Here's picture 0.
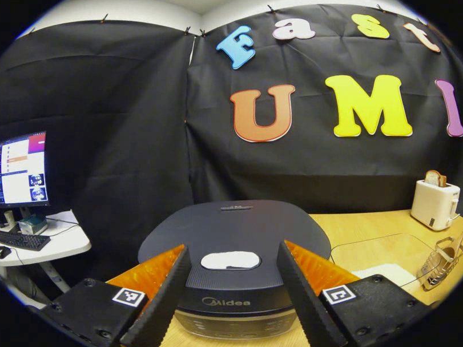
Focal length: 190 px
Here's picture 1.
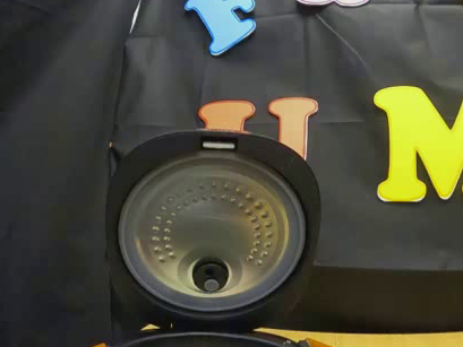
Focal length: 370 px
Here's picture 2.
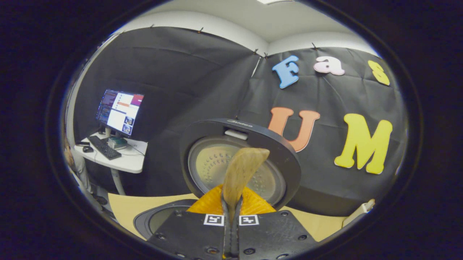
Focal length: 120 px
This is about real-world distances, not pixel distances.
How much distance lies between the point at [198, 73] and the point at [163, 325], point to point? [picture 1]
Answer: about 32.3 in
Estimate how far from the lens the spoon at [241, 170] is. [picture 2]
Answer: about 4.0 in
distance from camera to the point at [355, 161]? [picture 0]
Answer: about 21.5 in
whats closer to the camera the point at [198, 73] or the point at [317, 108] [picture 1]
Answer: the point at [317, 108]
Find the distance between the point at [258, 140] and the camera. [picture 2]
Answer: about 5.1 in
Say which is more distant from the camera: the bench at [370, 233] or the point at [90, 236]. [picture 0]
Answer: the point at [90, 236]
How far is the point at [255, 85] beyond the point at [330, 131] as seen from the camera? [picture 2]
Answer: about 20.6 in
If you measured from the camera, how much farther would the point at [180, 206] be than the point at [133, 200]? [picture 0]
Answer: about 5.3 in
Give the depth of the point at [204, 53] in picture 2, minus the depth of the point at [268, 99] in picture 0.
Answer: 5.1 in
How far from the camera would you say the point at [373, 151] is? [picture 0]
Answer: about 19.7 in
